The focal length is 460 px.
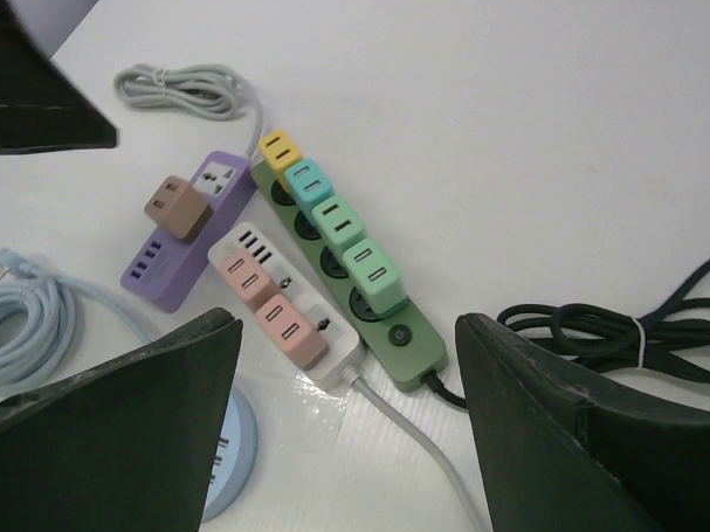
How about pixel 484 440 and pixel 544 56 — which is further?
pixel 544 56

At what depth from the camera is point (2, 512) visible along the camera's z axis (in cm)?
5.5

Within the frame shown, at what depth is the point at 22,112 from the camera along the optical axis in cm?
24.2

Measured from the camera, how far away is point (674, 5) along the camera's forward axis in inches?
17.67

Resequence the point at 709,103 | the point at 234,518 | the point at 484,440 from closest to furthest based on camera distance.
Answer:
the point at 484,440 → the point at 234,518 → the point at 709,103

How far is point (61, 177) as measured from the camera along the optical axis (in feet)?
1.72

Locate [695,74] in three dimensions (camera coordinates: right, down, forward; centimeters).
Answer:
(30.6, -17.2, 40.8)

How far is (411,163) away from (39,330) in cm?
35.7

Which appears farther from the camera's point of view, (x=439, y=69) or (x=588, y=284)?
(x=439, y=69)

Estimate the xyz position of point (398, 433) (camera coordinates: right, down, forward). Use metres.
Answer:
(0.031, 0.118, 0.325)

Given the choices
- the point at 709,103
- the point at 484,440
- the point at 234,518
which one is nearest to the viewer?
the point at 484,440

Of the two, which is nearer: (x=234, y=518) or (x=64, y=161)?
(x=234, y=518)

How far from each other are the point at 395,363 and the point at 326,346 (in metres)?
0.05

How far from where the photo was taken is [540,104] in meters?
0.43

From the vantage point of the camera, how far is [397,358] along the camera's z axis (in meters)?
0.32

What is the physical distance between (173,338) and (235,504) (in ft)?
0.87

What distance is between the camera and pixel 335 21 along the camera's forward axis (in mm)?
547

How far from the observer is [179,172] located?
19.15 inches

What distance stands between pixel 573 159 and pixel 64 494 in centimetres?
42.1

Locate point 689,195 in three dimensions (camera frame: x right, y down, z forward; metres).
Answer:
(0.263, -0.055, 0.357)

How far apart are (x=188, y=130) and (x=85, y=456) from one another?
504 millimetres

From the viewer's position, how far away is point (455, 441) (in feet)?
1.03

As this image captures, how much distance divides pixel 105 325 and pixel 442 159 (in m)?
0.34
